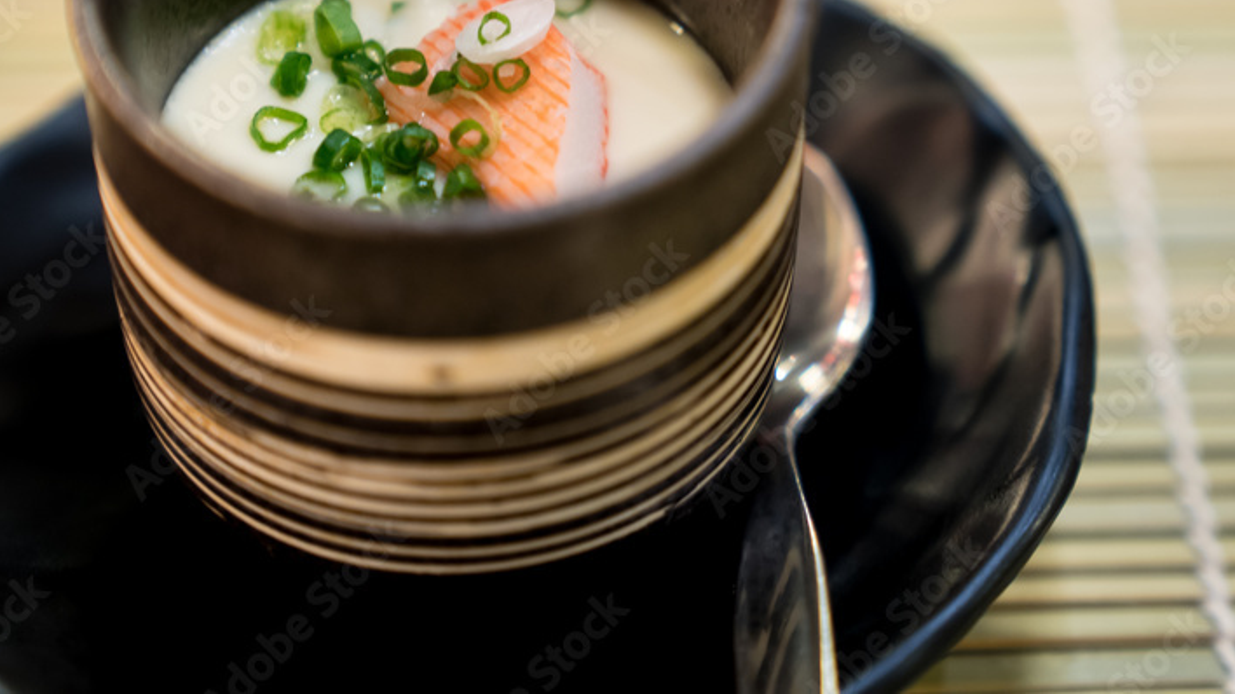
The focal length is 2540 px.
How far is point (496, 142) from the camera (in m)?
0.271
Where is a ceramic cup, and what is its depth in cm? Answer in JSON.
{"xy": [461, 302], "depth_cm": 23.1}
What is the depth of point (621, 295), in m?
0.237
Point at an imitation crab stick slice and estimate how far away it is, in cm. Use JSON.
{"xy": [517, 119], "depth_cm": 27.2}
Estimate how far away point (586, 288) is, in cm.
23.4
